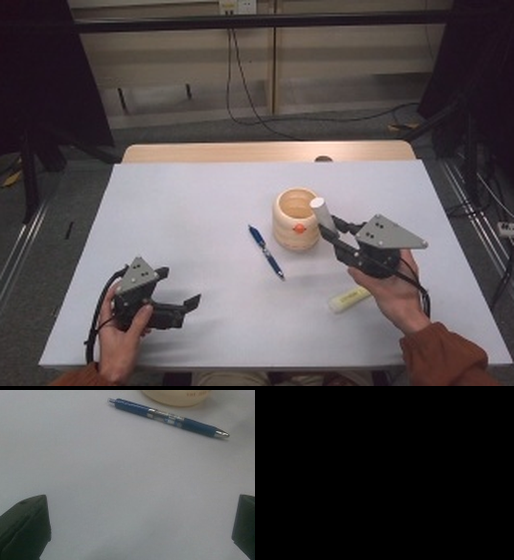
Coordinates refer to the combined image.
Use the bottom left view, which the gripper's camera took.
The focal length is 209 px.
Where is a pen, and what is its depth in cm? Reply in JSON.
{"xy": [168, 419], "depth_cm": 24.5}
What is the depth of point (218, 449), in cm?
22.8
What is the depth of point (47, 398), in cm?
26.1
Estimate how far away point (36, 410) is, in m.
0.24
